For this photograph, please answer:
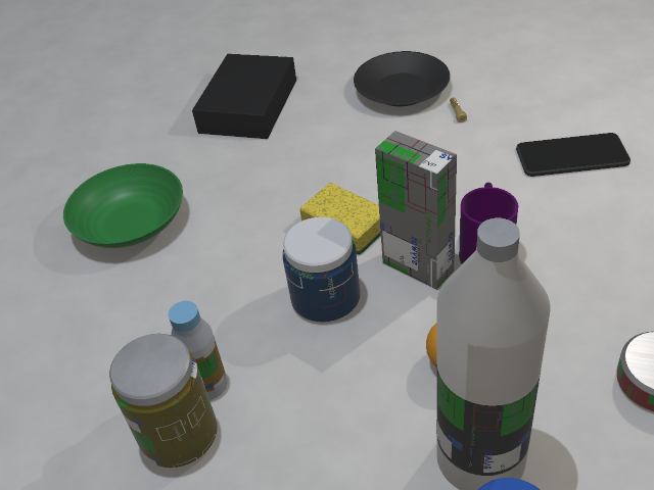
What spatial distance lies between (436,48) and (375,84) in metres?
0.147

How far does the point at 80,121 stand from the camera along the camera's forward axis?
127.2 centimetres

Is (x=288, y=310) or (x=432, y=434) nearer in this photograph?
(x=432, y=434)

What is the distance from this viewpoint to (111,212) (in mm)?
1097

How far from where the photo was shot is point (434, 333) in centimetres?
83.1

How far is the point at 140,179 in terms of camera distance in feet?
3.662

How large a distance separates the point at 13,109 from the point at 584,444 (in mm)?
1038

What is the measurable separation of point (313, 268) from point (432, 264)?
0.150 m

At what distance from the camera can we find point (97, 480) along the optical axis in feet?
2.642

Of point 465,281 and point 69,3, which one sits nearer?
point 465,281

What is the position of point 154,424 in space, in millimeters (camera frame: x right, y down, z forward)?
(-163, 170, 743)

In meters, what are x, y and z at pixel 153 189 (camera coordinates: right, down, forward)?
(-0.244, -0.079, 1.110)

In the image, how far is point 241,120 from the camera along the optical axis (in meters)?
1.176

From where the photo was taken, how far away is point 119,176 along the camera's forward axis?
1.115 m

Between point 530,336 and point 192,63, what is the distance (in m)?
0.948

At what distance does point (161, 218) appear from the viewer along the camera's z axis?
1.076 metres
